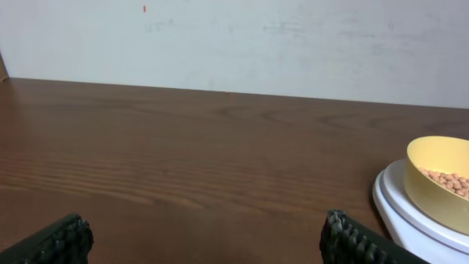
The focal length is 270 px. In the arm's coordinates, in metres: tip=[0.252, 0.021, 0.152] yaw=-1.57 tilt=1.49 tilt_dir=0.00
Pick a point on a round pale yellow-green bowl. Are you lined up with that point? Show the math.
Round pale yellow-green bowl: pixel (441, 154)
Spot straight below the gripper: below the image
Offset right in the image ≈ 0.275 m
Offset up in the image ≈ 0.191 m
Image right, in the arm's axes = (cos(yaw), sin(yaw)) = (cos(-1.57), sin(-1.57)) = (0.001, -1.000)
Image up, in the arm's axes = (-sin(yaw), cos(yaw)) = (1.000, 0.001)
Move = offset right * image right + offset up * image up = 0.275 * (0.001, -1.000) + 0.191 * (1.000, 0.001) = (0.191, -0.275) m
Goal = tip + move = (0.252, 0.021) + (0.191, -0.275) = (0.443, -0.254) m
Length of the move = sqrt(0.191^2 + (-0.275)^2) = 0.335 m
Lined up (within 0.02 m)? 0.335 >= 0.02, so no
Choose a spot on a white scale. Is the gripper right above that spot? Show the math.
White scale: pixel (441, 245)
Spot straight below the gripper: below the image
Offset right in the image ≈ 0.230 m
Offset up in the image ≈ 0.102 m
Image right, in the arm's axes = (cos(yaw), sin(yaw)) = (cos(-1.57), sin(-1.57)) = (0.001, -1.000)
Image up, in the arm's axes = (-sin(yaw), cos(yaw)) = (1.000, 0.001)
Move = offset right * image right + offset up * image up = 0.230 * (0.001, -1.000) + 0.102 * (1.000, 0.001) = (0.102, -0.230) m
Goal = tip + move = (0.252, 0.021) + (0.102, -0.230) = (0.354, -0.209) m
Length of the move = sqrt(0.102^2 + (-0.230)^2) = 0.252 m
Lined up (within 0.02 m)? 0.252 >= 0.02, so no
